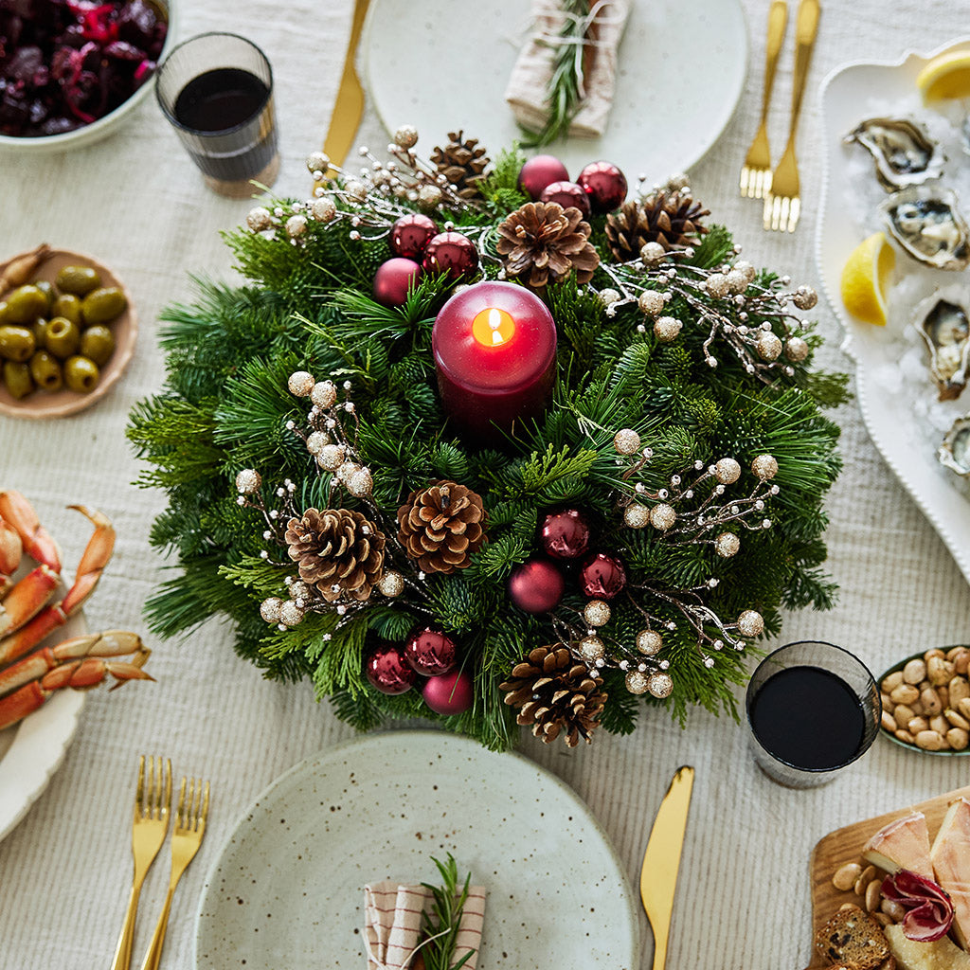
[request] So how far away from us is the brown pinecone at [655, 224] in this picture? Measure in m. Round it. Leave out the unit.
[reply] 0.81
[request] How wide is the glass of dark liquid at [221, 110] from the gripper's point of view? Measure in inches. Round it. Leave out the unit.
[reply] 3
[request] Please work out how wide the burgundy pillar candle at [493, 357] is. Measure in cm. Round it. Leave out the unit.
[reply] 8
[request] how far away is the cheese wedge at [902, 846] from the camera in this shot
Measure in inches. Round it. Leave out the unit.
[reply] 33
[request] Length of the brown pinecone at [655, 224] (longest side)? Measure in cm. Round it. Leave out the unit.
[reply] 6
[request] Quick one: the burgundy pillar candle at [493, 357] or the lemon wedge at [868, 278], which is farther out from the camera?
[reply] lemon wedge
